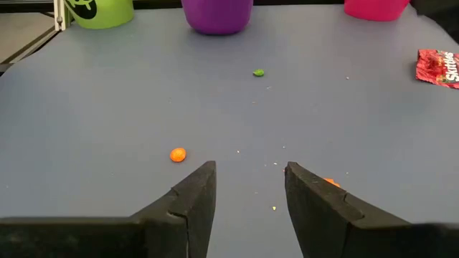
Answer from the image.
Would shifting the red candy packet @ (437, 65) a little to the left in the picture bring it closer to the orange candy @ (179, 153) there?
yes
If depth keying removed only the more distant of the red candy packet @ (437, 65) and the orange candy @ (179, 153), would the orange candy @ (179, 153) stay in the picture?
yes
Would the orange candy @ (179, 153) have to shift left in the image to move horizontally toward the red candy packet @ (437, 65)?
no
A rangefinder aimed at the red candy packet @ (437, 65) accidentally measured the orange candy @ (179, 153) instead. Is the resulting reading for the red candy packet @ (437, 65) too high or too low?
too low
